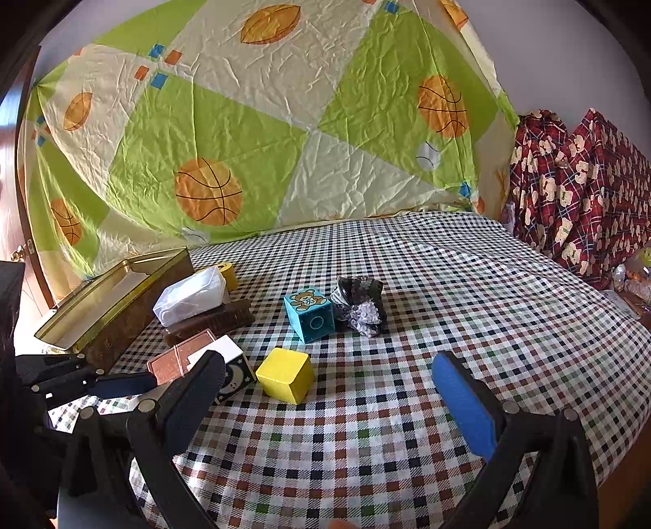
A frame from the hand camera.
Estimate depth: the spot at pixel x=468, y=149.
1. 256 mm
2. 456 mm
2. 456 mm

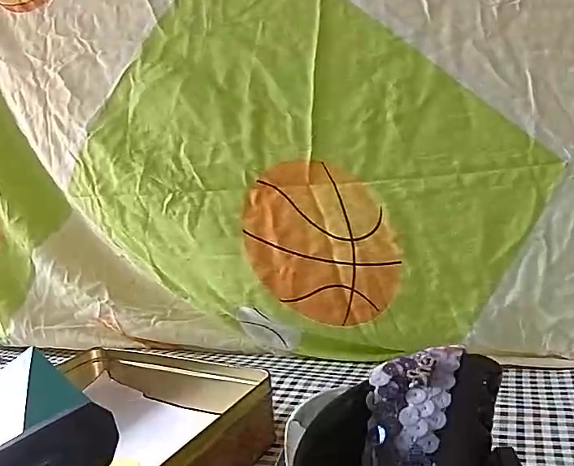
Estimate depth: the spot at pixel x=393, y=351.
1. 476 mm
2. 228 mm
1. 476 mm

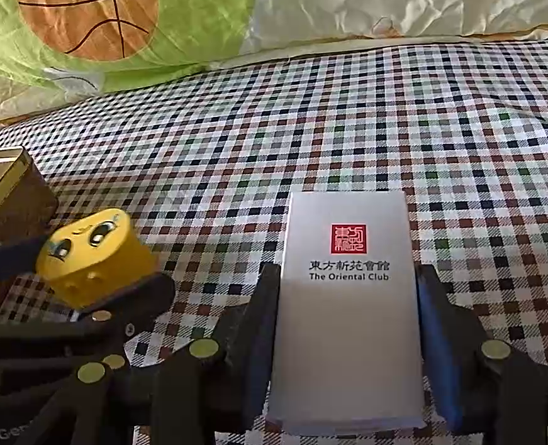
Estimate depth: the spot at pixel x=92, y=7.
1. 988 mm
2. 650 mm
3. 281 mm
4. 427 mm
3. 281 mm

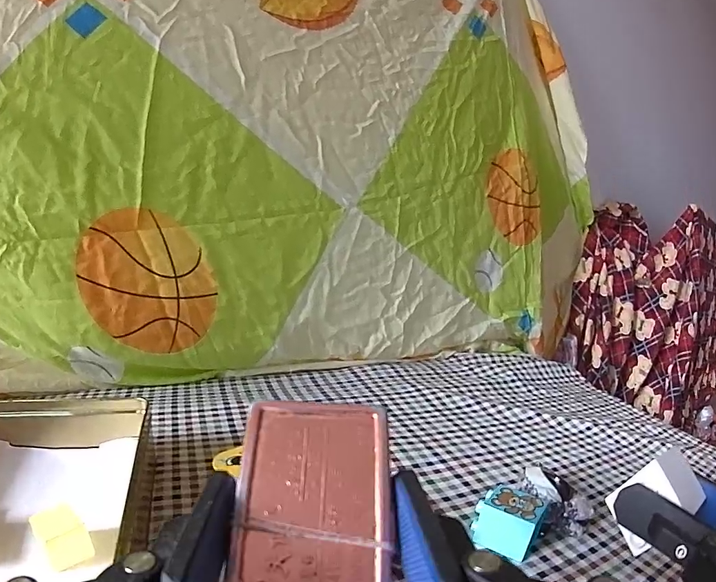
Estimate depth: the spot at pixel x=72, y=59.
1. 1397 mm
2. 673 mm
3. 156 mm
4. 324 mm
4. 324 mm

